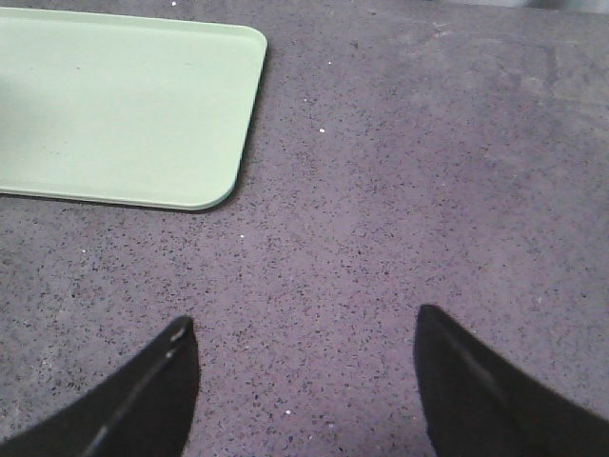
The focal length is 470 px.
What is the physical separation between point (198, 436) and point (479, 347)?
245 millimetres

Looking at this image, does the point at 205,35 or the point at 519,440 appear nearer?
the point at 519,440

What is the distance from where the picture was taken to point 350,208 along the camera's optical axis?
397mm

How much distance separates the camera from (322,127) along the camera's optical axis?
0.46 metres

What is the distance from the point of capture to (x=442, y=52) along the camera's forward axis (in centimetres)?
53.5

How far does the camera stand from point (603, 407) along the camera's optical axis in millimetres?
306

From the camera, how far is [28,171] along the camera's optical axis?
1.344ft

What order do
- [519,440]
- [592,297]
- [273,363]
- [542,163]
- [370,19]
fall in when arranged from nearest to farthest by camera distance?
[519,440], [273,363], [592,297], [542,163], [370,19]

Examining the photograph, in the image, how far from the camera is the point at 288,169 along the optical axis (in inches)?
16.60

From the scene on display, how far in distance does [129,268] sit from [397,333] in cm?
20.4

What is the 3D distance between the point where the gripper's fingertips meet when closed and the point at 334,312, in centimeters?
22.7

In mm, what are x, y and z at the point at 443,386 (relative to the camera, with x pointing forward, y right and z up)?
(95, 29, -34)

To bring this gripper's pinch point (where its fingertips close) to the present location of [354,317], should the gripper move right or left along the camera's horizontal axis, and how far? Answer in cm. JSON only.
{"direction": "right", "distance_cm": 3.5}

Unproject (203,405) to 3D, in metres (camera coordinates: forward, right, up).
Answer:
(0.299, -0.062, -0.119)

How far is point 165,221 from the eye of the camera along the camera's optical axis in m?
0.38

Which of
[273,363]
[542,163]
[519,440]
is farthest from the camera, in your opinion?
[542,163]

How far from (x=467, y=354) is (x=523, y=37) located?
0.57 m

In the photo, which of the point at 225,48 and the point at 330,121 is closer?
the point at 330,121

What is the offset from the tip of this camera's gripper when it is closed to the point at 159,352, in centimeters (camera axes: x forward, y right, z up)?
(-2.4, -3.1, 0.5)

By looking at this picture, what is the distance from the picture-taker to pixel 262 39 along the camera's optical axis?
52.3 cm

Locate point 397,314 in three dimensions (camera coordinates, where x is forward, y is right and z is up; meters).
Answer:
(0.340, 0.069, -0.070)

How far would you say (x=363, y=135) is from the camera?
0.45m

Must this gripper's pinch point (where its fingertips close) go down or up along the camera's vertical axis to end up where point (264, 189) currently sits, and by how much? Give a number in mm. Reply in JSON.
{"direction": "up", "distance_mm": 56}

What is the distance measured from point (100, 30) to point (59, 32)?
0.04 meters

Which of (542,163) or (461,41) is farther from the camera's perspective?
(461,41)

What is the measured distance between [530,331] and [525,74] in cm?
30.8

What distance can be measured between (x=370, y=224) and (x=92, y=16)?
0.41 meters
